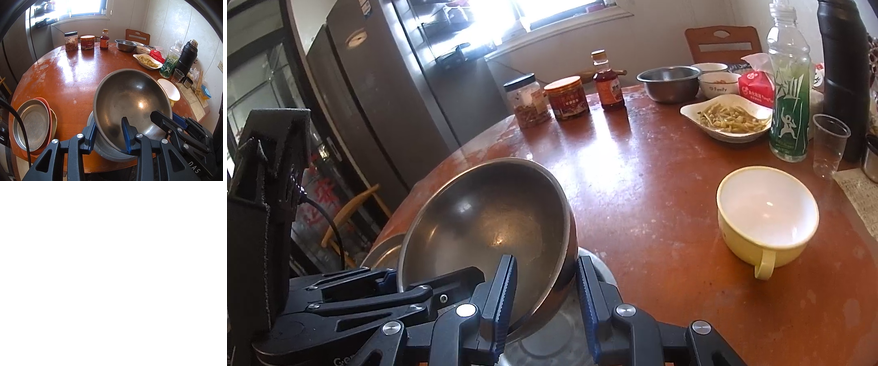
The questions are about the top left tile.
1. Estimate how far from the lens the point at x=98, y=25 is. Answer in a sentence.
In this image, the depth of the point at x=98, y=25 is roughly 96.3 cm.
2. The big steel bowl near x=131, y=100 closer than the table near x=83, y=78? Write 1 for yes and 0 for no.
1
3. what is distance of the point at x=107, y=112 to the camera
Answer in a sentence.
From the viewpoint of this photo, the point at x=107, y=112 is 12.3 cm away.
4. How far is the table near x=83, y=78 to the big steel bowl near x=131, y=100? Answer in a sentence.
Measured point to point, the table near x=83, y=78 and the big steel bowl near x=131, y=100 are 23.5 cm apart.
